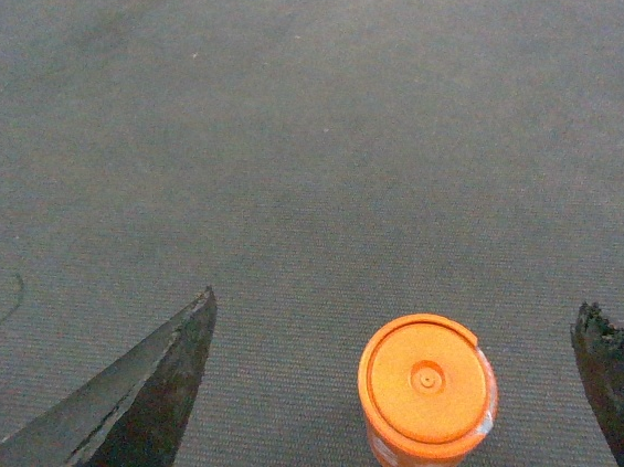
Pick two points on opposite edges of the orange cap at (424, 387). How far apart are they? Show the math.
True size: about 4.4 cm
Edge pixels: (359, 387), (496, 387)
Size in pixels = 496 - 359 = 137 px
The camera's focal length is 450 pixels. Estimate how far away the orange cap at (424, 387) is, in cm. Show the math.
Distance from the camera = focal length * true size / size in pixels = 450 * 4.4 / 137 = 14.5 cm
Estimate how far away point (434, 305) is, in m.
0.246
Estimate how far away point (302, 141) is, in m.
0.349
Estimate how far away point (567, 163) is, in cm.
31.2
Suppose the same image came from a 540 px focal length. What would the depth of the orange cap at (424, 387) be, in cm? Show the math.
Distance from the camera = focal length * true size / size in pixels = 540 * 4.4 / 137 = 17.3 cm
